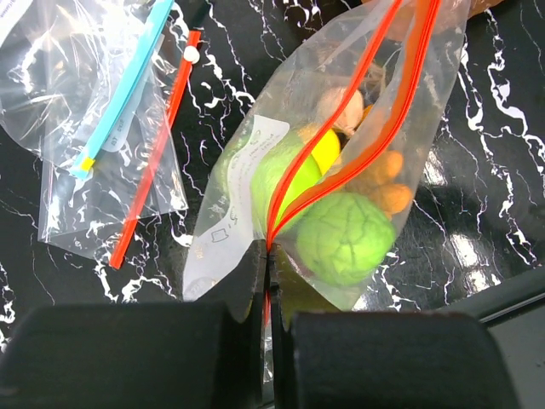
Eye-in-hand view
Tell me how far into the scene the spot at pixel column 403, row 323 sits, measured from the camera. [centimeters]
3.5 cm.
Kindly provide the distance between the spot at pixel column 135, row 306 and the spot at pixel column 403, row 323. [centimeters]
2.9 cm.
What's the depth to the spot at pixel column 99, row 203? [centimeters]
35.4 cm.
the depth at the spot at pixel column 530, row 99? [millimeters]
372 mm.
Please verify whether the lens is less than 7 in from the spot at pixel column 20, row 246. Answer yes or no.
No.
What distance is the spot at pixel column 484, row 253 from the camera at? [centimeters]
37.0 cm.
